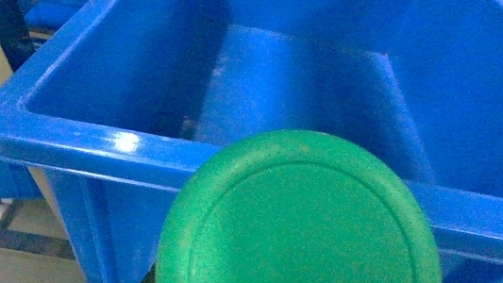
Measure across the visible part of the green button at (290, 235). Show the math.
Real span: about 5.0 cm
Endpoints: (160, 235), (433, 235)
Span in pixels = 433 - 160 = 273 px
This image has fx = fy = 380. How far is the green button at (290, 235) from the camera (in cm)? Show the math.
Distance from the camera = focal length * real span / span in pixels = 380 * 5.0 / 273 = 7.0 cm
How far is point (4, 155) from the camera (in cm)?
15.3
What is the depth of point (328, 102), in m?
0.505
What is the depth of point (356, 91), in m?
0.532
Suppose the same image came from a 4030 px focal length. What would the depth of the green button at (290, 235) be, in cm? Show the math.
Distance from the camera = focal length * real span / span in pixels = 4030 * 5.0 / 273 = 73.8 cm
